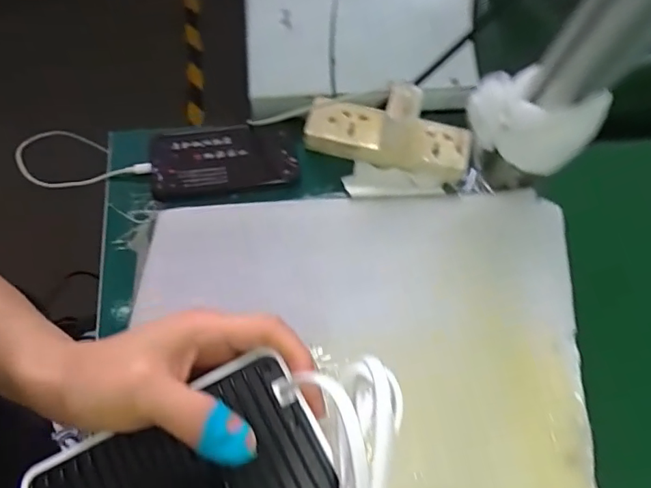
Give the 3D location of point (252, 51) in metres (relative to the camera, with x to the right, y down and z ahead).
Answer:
(-0.086, -0.225, 0.585)

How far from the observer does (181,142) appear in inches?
21.28

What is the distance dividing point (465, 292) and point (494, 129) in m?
0.16

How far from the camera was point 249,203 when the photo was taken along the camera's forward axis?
0.52 m

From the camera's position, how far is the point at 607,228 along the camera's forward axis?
696mm

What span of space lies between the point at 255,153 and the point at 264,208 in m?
0.06

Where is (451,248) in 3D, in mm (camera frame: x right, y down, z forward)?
(127, 5, 524)

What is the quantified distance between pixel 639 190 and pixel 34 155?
0.79 m

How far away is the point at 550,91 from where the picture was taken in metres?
0.43

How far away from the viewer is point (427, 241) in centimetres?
52.5

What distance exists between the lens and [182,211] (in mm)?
515

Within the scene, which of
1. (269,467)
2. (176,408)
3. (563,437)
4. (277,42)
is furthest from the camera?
(277,42)

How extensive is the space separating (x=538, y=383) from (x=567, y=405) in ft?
0.09

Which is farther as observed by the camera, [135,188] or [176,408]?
[135,188]

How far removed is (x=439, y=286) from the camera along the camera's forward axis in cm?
51.8

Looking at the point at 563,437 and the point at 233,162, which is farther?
the point at 233,162

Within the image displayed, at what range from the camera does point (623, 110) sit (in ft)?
2.02

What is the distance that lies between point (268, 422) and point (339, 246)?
289mm

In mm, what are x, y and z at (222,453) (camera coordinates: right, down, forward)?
(-48, 97, 229)

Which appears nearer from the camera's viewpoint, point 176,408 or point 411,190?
point 176,408

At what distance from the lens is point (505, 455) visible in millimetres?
452

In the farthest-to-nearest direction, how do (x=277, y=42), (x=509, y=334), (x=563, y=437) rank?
(x=277, y=42) → (x=509, y=334) → (x=563, y=437)

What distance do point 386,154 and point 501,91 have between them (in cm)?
12.6
